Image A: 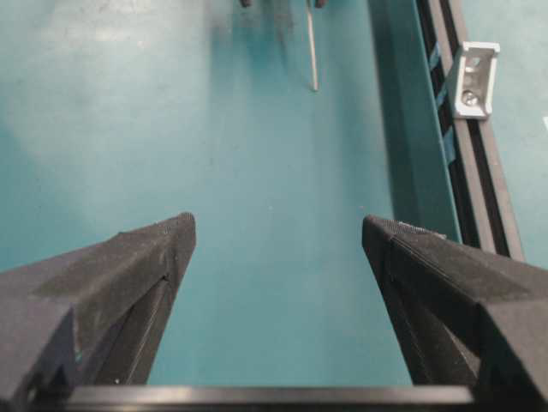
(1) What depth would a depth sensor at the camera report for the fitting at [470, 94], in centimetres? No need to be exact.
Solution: around 29 centimetres
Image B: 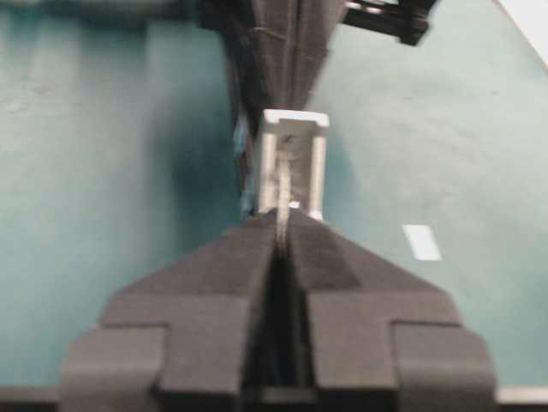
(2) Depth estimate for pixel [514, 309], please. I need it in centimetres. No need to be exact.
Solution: around 9 centimetres
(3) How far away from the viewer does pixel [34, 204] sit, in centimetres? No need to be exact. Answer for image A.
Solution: around 29 centimetres
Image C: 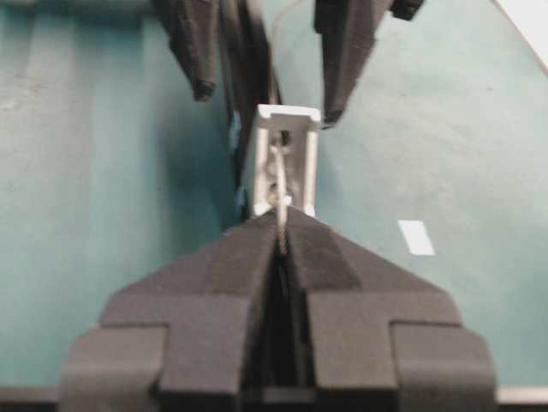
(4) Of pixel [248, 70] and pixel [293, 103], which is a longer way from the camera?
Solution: pixel [293, 103]
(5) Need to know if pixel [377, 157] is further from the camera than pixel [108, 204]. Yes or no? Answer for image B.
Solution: yes
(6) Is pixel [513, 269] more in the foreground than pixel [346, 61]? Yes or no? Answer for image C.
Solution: no
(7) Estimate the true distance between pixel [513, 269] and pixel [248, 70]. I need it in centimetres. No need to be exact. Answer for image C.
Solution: around 14 centimetres
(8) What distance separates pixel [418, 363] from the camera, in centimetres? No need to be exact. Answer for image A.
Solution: around 13 centimetres
